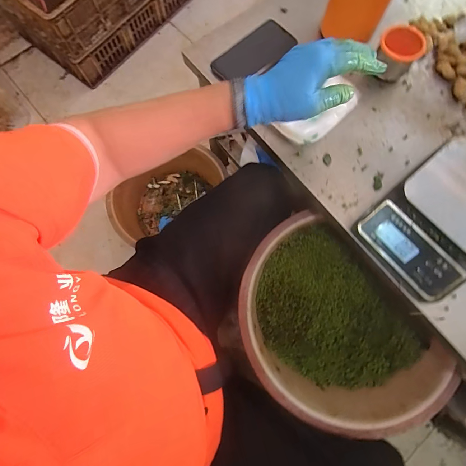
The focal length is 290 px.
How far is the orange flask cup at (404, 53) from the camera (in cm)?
47.9
